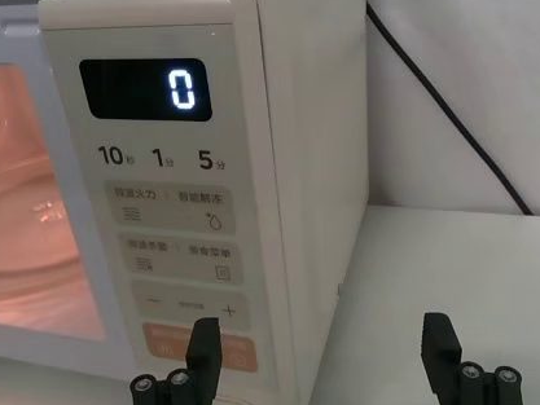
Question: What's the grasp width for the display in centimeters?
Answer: 2.3

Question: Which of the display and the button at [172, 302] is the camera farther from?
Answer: button

